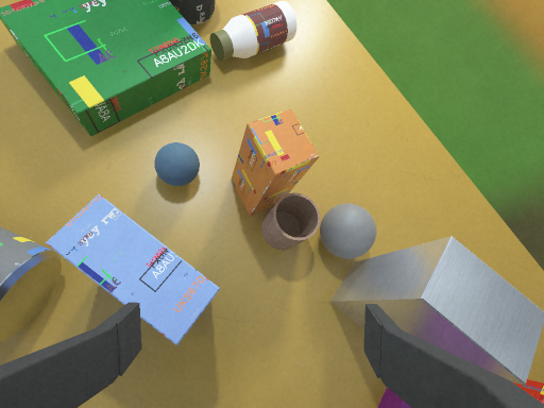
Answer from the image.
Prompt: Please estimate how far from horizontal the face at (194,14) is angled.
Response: 90°

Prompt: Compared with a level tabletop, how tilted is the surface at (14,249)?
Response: 51°

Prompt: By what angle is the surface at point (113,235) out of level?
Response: 0°

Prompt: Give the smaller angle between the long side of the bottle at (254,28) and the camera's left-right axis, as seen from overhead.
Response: 36°

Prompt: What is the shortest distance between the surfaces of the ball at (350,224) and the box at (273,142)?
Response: 4.4cm

